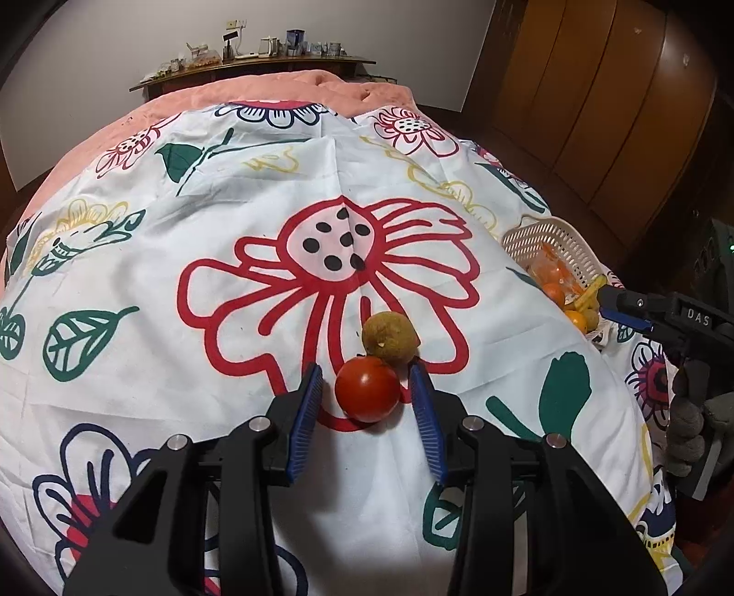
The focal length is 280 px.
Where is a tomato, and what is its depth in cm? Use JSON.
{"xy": [365, 388], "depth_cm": 11.1}
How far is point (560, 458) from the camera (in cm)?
5.6
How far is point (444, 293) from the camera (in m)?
0.167
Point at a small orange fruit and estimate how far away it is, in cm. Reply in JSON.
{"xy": [556, 292], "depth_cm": 26.9}
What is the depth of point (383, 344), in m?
0.128
